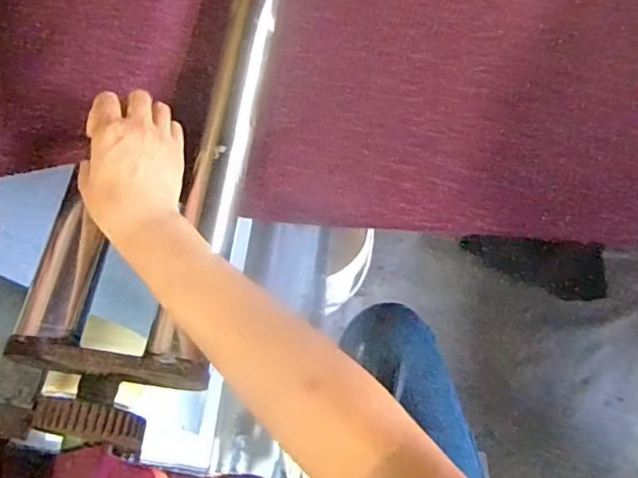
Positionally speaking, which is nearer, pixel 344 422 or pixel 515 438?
pixel 344 422

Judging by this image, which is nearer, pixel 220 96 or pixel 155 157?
pixel 155 157

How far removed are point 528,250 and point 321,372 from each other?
4.587 ft

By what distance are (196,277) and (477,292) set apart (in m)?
1.338

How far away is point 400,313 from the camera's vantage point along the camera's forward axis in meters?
0.650

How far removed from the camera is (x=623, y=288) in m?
1.622

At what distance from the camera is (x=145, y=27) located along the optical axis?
556 mm

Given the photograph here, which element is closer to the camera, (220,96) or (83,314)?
(83,314)

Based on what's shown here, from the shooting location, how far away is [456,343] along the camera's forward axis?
1637 millimetres

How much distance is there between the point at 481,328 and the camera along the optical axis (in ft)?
5.324

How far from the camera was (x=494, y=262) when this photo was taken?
1641 mm

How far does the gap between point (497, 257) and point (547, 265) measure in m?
0.138

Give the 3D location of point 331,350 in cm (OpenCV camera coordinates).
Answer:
(0.8, 7.3, 38.7)

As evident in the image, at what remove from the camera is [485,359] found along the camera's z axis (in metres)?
1.607

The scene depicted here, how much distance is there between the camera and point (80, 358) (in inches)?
16.29

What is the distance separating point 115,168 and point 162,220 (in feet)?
0.173

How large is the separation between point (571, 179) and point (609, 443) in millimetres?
690

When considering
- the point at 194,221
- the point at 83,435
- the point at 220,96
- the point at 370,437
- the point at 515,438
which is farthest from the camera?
the point at 515,438

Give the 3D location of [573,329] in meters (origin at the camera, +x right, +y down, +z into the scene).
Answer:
(0.679, 0.241, 1.612)

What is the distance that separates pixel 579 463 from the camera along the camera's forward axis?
1.503 meters

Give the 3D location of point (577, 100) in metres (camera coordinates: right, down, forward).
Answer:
(0.717, -0.390, 1.655)

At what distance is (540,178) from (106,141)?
4.753 feet

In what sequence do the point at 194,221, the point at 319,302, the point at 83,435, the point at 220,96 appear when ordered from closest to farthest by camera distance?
the point at 83,435
the point at 194,221
the point at 220,96
the point at 319,302
